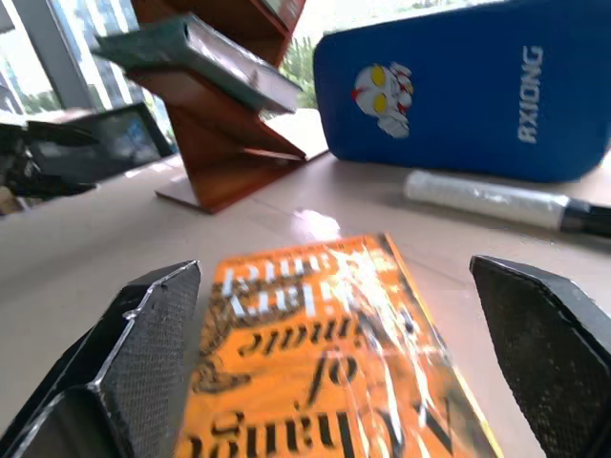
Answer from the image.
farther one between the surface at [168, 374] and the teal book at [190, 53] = teal book at [190, 53]
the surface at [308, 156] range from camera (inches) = 23
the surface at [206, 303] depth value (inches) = 11
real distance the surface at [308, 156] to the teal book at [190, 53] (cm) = 25
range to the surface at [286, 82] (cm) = 47
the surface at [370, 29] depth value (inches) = 16
